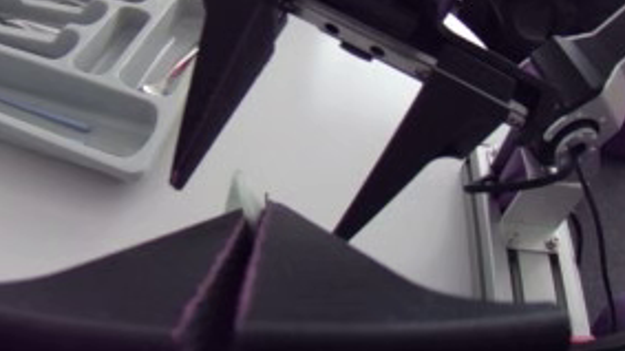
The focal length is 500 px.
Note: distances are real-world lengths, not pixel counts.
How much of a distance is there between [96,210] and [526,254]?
0.349 meters

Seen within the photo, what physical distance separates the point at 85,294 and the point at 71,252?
0.345 m

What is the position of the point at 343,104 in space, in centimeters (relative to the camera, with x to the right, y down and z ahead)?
(3.3, -7.4, 52.4)

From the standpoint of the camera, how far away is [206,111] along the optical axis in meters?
0.171

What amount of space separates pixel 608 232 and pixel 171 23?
4.793 ft

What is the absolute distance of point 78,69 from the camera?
446 millimetres

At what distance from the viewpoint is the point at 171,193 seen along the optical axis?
0.412m

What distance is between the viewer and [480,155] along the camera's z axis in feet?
1.464

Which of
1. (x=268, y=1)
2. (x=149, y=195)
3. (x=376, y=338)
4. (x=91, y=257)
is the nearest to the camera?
(x=376, y=338)

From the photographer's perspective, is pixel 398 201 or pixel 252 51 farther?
pixel 398 201

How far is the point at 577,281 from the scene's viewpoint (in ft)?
1.197

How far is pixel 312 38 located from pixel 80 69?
28.2 centimetres

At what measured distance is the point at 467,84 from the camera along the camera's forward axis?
0.168 m

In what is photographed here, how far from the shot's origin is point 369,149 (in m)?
0.487

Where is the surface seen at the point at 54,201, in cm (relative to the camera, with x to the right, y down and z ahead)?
(-21.4, 2.9, 38.0)

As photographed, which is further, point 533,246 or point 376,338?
point 533,246

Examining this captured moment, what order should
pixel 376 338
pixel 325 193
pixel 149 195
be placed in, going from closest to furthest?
pixel 376 338, pixel 149 195, pixel 325 193

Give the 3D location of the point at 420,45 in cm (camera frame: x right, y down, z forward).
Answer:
(4.1, -4.7, 17.9)

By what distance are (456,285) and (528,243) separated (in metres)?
0.068

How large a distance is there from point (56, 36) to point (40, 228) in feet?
0.753

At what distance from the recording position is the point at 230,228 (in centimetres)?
9.6

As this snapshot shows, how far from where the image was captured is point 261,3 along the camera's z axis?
0.168 m

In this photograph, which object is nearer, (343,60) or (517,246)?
(517,246)
